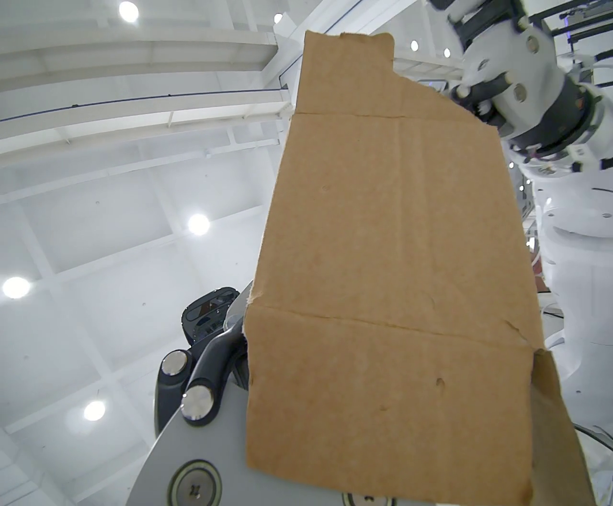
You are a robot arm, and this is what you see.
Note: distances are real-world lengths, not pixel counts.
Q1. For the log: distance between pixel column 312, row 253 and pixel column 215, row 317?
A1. The straight-line distance between pixel column 312, row 253 and pixel column 215, row 317 is 47.8 cm.

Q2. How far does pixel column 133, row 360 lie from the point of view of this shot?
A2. Seen from the camera, pixel column 133, row 360 lies at a depth of 279.0 cm.

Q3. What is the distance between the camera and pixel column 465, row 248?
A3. The z-distance from the camera to pixel column 465, row 248 is 6.2 cm.

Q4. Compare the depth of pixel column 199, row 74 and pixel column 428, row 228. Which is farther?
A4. When pixel column 199, row 74 and pixel column 428, row 228 are compared by camera distance, the farther is pixel column 199, row 74.

